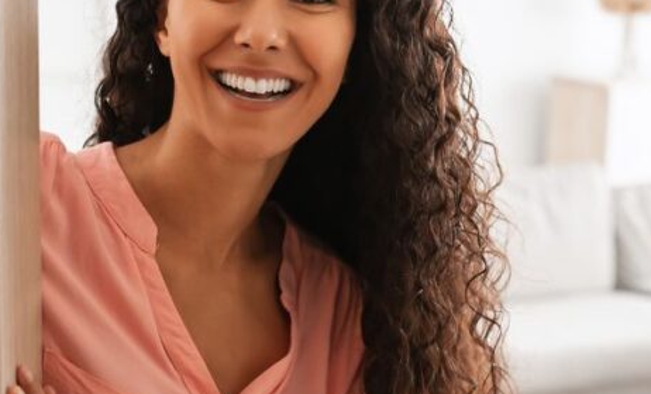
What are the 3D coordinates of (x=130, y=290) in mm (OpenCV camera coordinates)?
(-153, 74, 1315)

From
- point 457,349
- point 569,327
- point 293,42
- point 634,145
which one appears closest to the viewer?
point 293,42

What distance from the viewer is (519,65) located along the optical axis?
21.1ft

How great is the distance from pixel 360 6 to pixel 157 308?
0.99 feet

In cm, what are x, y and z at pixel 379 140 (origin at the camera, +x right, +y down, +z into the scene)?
(5, -5, 146)

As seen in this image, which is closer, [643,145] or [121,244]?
[121,244]

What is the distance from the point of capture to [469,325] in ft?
5.08

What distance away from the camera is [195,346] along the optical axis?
1.35m

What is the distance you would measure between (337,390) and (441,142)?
0.79 feet

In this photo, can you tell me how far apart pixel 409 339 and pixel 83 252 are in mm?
305

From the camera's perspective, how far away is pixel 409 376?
1442 mm

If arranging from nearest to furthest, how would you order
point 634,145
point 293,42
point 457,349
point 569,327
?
1. point 293,42
2. point 457,349
3. point 569,327
4. point 634,145

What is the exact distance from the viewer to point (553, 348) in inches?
167

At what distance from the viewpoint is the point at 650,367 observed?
14.5 ft

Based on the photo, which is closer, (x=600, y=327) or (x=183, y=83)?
(x=183, y=83)

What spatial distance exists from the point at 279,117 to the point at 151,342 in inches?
8.2

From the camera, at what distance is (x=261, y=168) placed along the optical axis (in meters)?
1.38

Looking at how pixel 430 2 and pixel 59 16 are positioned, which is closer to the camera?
pixel 430 2

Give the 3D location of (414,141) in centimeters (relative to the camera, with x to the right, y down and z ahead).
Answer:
(8, -5, 145)

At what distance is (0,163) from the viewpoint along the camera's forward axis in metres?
0.96

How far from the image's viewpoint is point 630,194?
5189mm

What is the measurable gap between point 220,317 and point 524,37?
515 cm

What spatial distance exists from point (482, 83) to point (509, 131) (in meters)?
0.27
